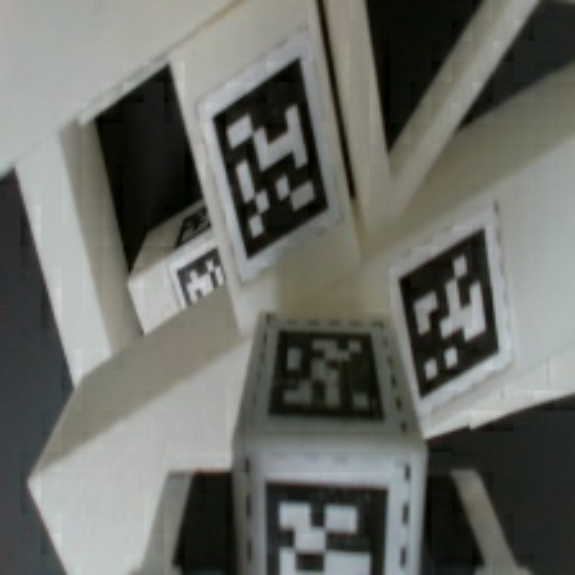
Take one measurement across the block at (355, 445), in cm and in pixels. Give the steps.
Physical span ≈ 3.0 cm
Edge pixels: (234, 445), (422, 445)
Span in pixels = 422 - 234 = 188 px
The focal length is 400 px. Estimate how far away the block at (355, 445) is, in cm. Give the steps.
Depth = focal length × physical span / span in pixels = 400 × 3.0 / 188 = 6.4 cm
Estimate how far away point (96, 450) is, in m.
0.11
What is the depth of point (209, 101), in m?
0.09
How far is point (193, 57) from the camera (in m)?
0.09
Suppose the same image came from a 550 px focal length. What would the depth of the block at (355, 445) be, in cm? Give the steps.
Depth = focal length × physical span / span in pixels = 550 × 3.0 / 188 = 8.8 cm
